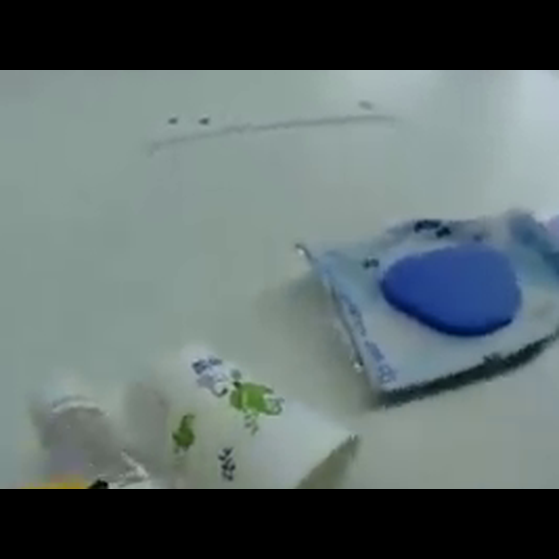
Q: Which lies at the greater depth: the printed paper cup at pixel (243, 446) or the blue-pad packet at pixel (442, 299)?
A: blue-pad packet
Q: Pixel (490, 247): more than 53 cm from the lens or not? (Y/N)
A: N
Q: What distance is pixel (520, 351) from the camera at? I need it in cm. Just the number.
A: 26.0
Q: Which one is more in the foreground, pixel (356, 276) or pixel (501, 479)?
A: pixel (501, 479)
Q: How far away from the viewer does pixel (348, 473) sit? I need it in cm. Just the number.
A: 20.2
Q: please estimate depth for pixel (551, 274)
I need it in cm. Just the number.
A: 29.6
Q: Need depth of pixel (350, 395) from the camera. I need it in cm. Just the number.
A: 23.3
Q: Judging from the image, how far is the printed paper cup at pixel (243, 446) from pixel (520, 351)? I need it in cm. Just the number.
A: 20.5
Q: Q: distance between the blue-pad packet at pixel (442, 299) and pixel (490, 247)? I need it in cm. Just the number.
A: 8.3
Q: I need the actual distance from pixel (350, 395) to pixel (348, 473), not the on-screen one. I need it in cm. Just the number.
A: 4.5
